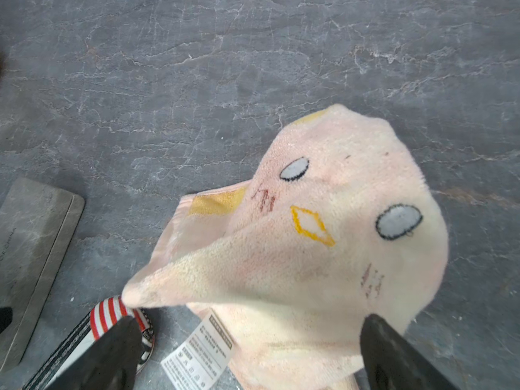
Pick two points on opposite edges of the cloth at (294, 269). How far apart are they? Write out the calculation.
Physical size ≈ 18.4 cm
Endpoints: (231, 369), (389, 124)
Size in pixels = √((389 - 231)² + (369 - 124)²) = 292 px
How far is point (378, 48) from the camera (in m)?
0.239
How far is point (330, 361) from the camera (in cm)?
14.8
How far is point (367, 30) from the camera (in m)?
0.247
